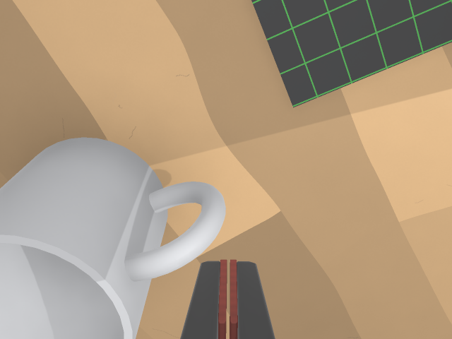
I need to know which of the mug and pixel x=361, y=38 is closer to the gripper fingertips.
Should be the mug.
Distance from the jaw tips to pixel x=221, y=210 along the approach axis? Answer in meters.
Close to 0.062 m.
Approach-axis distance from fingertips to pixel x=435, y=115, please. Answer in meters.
I'd say 0.117 m.
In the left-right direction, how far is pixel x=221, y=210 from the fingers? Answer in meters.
0.003 m to the left.
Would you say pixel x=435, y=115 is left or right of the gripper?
Confirmed: right.
